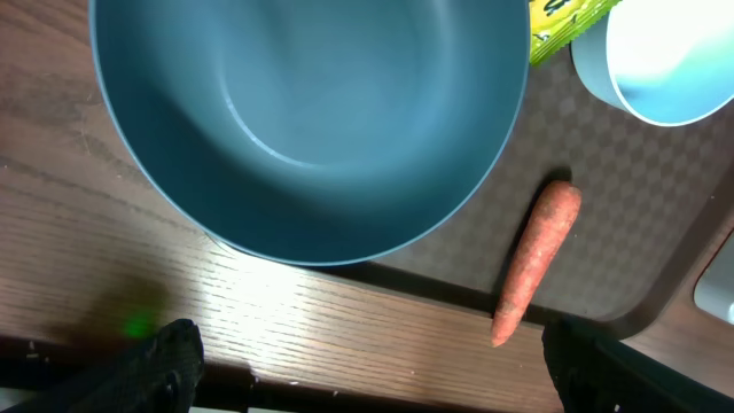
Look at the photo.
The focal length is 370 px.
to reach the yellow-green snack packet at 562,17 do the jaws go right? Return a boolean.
True
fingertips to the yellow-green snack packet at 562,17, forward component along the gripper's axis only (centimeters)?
Around 15.7 cm
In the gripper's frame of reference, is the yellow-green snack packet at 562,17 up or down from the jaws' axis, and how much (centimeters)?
Up 7.6 cm
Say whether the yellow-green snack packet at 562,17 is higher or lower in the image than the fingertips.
Higher
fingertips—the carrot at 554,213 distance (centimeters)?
Around 21.3 cm
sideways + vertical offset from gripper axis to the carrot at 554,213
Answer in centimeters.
Right 13.0 cm, down 4.7 cm
